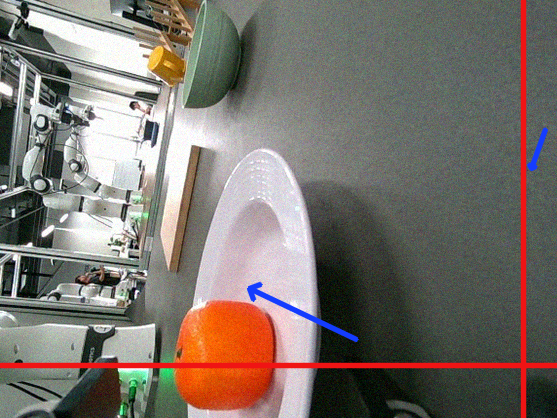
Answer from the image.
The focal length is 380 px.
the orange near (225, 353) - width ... 62 millimetres
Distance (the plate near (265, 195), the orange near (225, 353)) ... 95 millimetres
